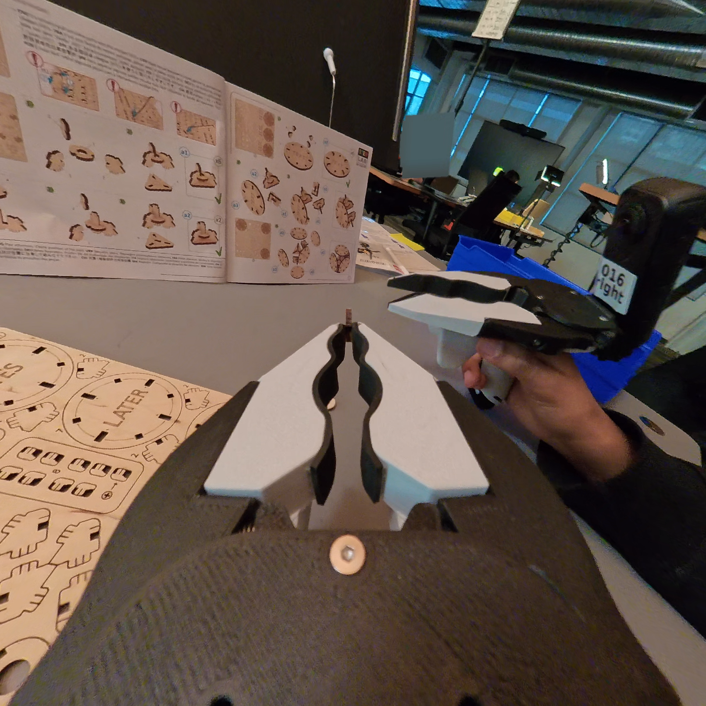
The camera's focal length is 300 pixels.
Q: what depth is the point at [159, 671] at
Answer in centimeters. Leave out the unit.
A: 3.9
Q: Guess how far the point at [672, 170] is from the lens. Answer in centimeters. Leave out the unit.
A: 474.2
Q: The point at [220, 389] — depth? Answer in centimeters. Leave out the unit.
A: 20.4
